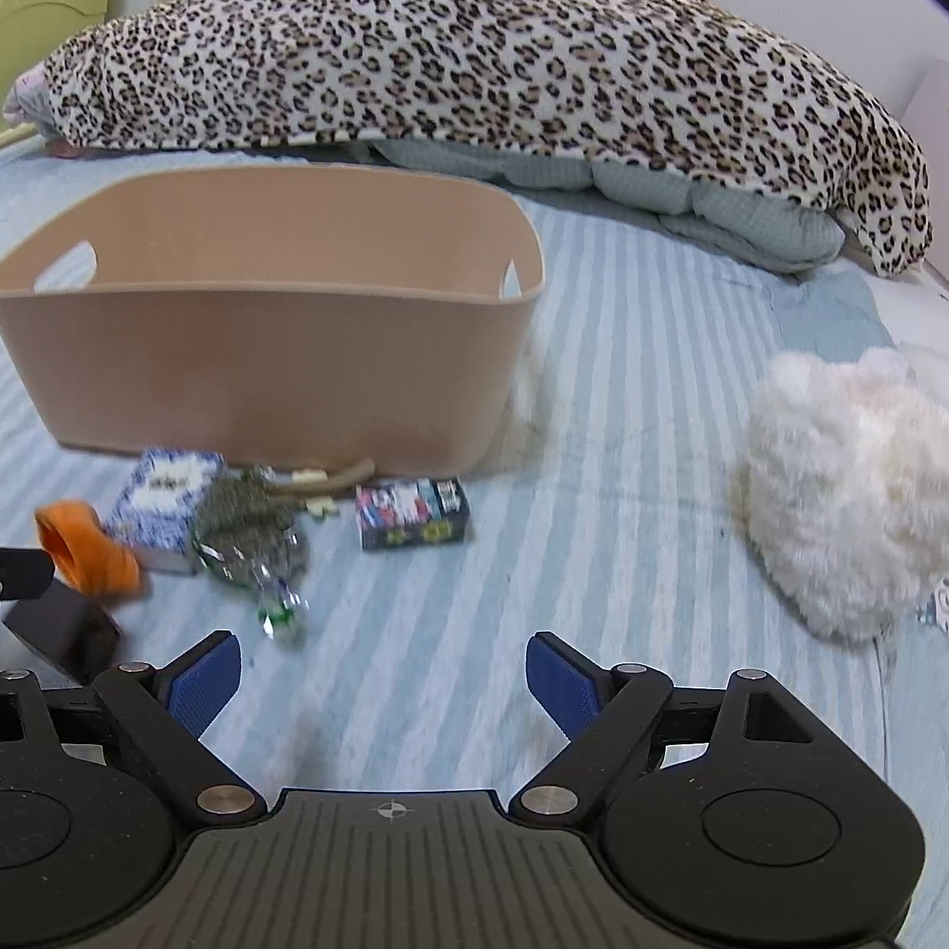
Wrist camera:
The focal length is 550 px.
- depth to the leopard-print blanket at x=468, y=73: 51 cm
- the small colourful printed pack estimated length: 5 cm
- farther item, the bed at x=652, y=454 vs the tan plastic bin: The bed
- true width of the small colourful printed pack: 3 cm
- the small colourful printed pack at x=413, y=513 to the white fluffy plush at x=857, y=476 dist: 23 cm
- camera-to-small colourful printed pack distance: 25 cm
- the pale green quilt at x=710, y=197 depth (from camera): 54 cm
